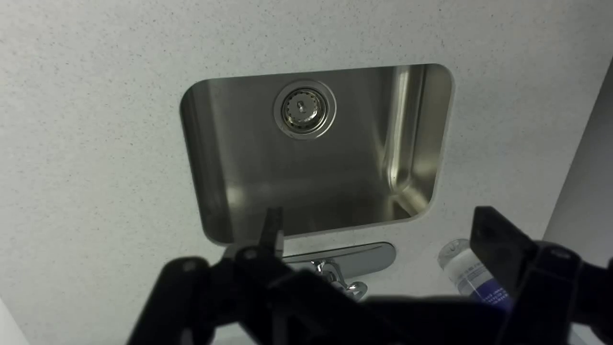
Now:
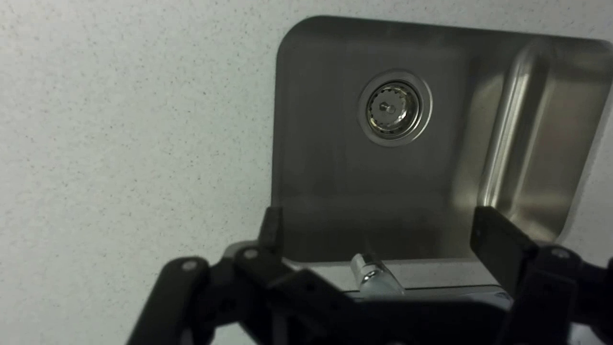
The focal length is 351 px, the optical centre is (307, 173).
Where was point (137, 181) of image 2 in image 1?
[97, 207]
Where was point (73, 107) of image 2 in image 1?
[39, 166]
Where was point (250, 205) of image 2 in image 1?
[184, 212]
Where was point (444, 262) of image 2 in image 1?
[341, 230]
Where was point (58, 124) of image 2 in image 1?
[31, 178]
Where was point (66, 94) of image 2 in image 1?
[32, 158]
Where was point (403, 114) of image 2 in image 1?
[315, 111]
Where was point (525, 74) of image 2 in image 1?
[407, 72]
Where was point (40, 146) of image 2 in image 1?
[23, 194]
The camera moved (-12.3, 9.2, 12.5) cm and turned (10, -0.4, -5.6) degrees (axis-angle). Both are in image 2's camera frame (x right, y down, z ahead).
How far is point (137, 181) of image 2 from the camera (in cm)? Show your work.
Match in image 1: (97, 207)
Lens distortion: small
Without the rotation = (97, 207) rotated by (-10, 0.4, 5.6) degrees = (89, 249)
Shift in y = 249 − 181 = 68 px
Pixels from centre = 249 − 173 = 76 px
Depth = (focal length × move down − pixels from centre × move ahead) / shift = (351 × 9.2 − 76 × 12.5) / 68 = (3229.2 − 950) / 68 = 2279.2 / 68 = 33.5 cm
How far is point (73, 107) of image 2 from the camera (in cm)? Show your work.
Match in image 1: (39, 166)
Lens distortion: small
Without the rotation = (39, 166) rotated by (-10, 0.4, 5.6) degrees = (40, 201)
Shift in y = 201 − 107 = 94 px
Pixels from centre = 201 − 173 = 28 px
Depth = (focal length × move down − pixels from centre × move ahead) / shift = (351 × 9.2 − 28 × 12.5) / 94 = (3229.2 − 350) / 94 = 2879.2 / 94 = 30.6 cm
